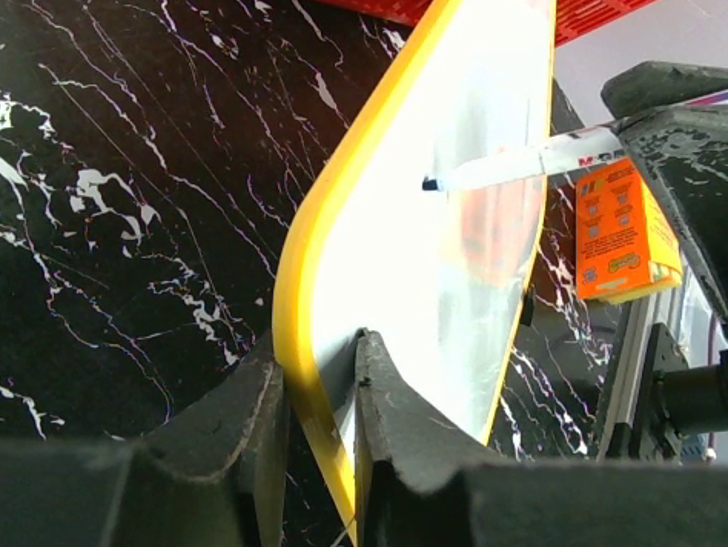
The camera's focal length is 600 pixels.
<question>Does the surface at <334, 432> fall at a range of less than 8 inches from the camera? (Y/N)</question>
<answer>Y</answer>
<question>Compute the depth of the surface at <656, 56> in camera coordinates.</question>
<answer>About 706 millimeters</answer>
